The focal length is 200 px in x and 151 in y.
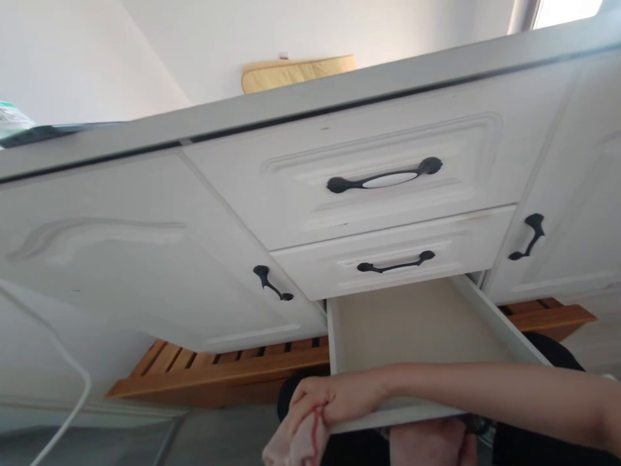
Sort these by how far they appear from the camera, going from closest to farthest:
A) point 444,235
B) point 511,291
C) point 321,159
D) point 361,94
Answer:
point 361,94 → point 321,159 → point 444,235 → point 511,291

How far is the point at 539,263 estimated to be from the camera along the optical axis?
1.143 ft

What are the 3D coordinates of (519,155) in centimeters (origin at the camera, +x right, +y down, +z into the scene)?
(25.5, -12.6, 20.2)

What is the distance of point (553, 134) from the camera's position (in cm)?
18.1

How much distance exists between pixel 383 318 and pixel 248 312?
1.263 ft

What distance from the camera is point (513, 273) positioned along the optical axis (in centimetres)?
37.6

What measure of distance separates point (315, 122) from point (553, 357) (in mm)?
881

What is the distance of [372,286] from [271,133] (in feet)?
1.262

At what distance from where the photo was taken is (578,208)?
24.9 cm

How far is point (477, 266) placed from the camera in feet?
1.186

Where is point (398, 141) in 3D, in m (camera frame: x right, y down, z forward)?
(0.095, -0.131, 0.200)

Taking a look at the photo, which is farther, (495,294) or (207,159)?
(495,294)

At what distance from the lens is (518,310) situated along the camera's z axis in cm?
50.2

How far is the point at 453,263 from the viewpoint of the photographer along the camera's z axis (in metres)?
0.355

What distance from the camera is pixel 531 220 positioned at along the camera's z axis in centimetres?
26.6

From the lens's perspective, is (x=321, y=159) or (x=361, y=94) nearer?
(x=361, y=94)

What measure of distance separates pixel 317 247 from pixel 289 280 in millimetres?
120

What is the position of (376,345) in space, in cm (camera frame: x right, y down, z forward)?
(18.9, 42.5, 55.4)

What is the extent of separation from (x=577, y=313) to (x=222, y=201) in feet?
2.928

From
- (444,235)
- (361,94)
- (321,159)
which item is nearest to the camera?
(361,94)

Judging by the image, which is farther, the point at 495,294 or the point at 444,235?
the point at 495,294

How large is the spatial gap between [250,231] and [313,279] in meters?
0.171

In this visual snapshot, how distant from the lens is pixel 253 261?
1.194 ft
